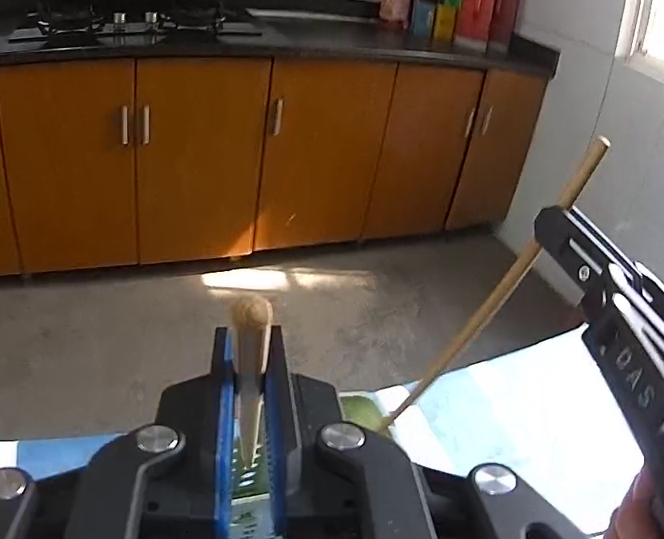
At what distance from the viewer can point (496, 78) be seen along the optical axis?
1.619 metres

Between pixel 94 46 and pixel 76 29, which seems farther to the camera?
pixel 76 29

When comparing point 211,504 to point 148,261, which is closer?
point 211,504

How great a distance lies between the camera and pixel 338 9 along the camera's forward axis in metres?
1.785

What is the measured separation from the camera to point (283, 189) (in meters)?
1.542

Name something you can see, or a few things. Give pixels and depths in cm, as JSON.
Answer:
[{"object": "pale green perforated holder", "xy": [246, 529], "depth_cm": 28.2}, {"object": "wooden chopstick", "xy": [250, 341], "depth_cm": 10.2}]

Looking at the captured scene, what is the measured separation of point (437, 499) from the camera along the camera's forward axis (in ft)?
0.247

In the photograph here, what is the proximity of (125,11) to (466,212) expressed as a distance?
148.1cm

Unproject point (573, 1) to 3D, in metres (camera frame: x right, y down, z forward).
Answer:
(0.988, -0.989, 1.538)

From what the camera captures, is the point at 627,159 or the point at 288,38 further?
the point at 627,159

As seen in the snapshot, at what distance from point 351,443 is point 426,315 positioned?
1.615 meters

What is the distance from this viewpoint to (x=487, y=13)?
1.647 meters

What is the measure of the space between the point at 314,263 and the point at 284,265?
4.39 inches

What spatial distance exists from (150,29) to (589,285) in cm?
134.7

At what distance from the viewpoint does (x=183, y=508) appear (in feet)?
0.216

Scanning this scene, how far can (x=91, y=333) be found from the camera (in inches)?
50.87

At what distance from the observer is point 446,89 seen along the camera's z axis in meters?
1.560

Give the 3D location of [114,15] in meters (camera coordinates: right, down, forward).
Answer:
(-0.604, -0.727, 1.170)
